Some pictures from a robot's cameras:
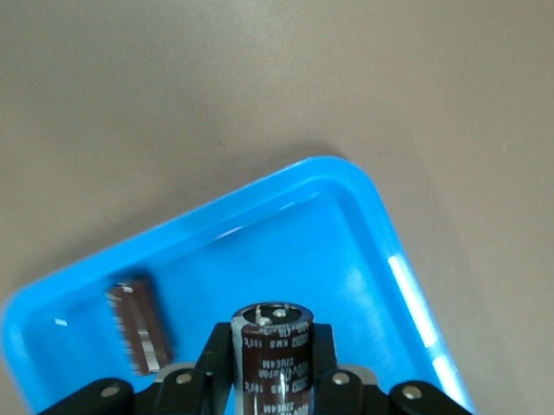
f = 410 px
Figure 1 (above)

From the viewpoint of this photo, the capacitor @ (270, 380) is 13.6 centimetres away.
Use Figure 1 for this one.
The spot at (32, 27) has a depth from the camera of 28.3 centimetres.
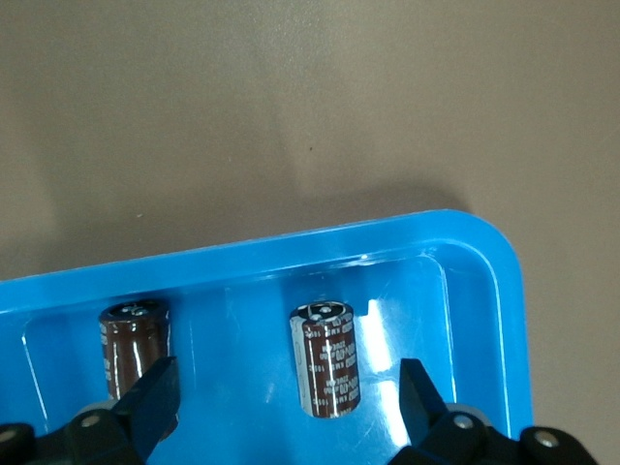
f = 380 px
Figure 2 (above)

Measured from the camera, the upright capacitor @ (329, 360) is 16.4 centimetres away.
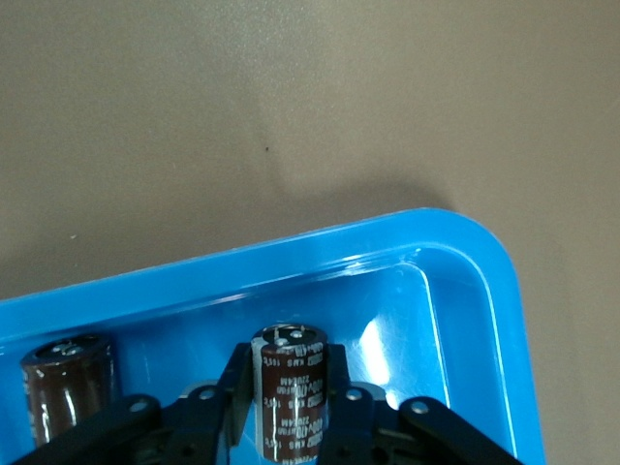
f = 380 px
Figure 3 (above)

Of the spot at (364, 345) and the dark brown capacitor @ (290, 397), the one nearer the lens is the dark brown capacitor @ (290, 397).
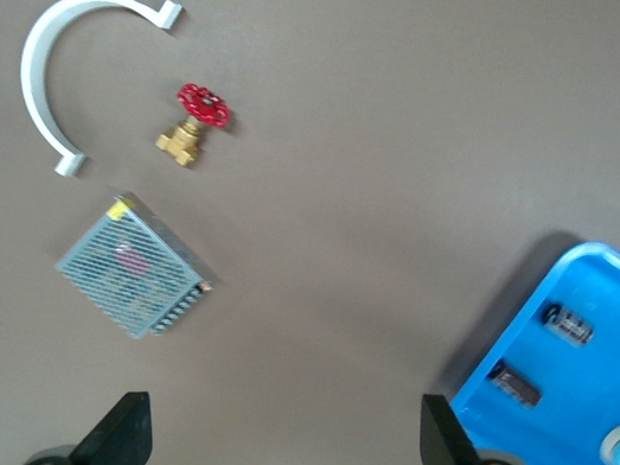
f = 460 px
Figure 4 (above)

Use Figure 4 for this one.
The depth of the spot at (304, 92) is 45.9 centimetres.
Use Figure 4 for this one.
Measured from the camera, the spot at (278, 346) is 51.9 centimetres away.
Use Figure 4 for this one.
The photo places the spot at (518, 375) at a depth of 50.2 centimetres.
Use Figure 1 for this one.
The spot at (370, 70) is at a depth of 27.2 centimetres.
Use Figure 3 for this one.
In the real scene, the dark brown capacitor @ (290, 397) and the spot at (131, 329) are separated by 7.7 centimetres, point to point.
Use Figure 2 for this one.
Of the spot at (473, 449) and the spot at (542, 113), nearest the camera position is the spot at (473, 449).
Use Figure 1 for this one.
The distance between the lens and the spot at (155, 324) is 26.9 centimetres.
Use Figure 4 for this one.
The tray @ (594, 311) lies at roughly 50.9 centimetres from the camera.
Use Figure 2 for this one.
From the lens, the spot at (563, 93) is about 18.1 centimetres away.
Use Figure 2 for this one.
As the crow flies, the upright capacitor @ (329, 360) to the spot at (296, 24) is 15.3 centimetres.
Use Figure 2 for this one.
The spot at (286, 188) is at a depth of 18.4 centimetres.
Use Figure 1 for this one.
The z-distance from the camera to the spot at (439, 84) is 26.9 centimetres.
